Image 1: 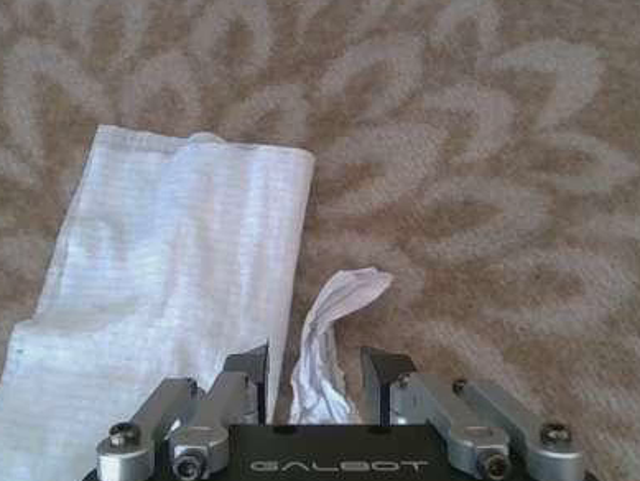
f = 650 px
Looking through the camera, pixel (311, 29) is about 305 mm away.
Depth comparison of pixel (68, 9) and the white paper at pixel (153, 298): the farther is pixel (68, 9).
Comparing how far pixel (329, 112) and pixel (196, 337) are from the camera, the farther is pixel (329, 112).
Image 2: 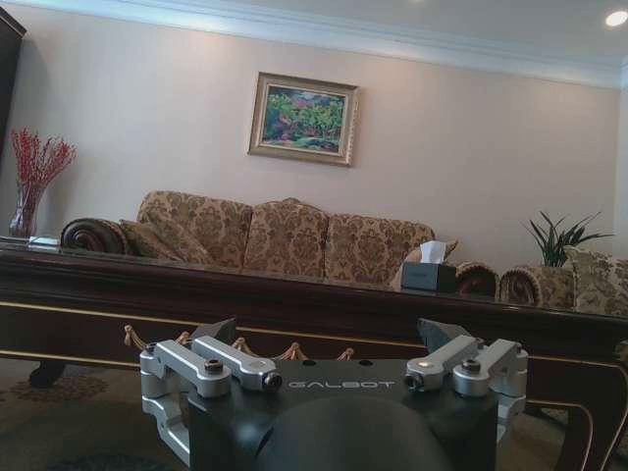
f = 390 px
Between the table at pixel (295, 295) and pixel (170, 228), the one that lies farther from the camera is pixel (170, 228).
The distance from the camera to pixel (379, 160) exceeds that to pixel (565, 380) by 2247 mm.
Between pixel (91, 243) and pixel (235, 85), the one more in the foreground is pixel (91, 243).
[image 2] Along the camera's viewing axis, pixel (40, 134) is 2903 mm out.
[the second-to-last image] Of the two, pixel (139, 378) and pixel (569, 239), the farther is pixel (569, 239).
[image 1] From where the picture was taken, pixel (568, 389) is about 254 mm away.
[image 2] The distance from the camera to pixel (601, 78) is 3240 mm.
